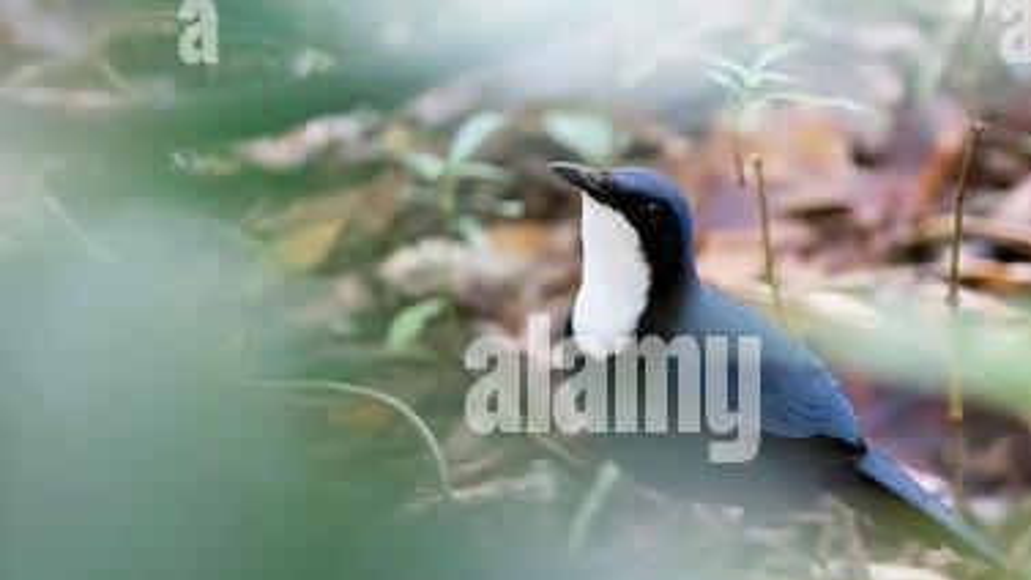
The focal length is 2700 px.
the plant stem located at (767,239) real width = 0.003 metres
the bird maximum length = 0.167 metres
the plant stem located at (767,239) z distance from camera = 0.779 metres
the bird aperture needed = 0.058 metres
